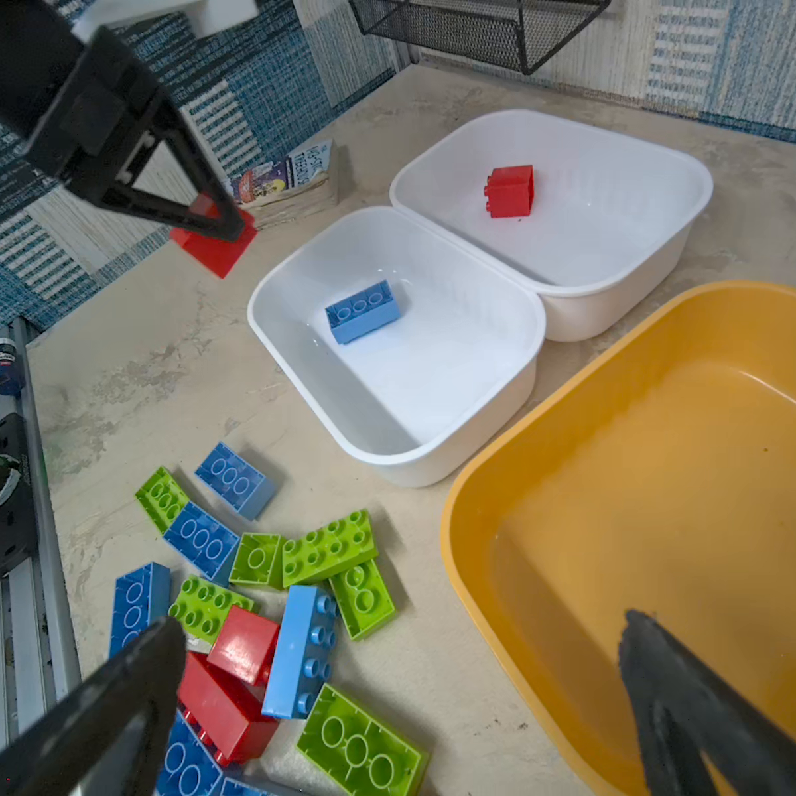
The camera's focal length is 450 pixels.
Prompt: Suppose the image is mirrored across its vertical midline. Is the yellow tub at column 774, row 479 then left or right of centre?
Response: left

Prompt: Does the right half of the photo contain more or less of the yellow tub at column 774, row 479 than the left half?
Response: more

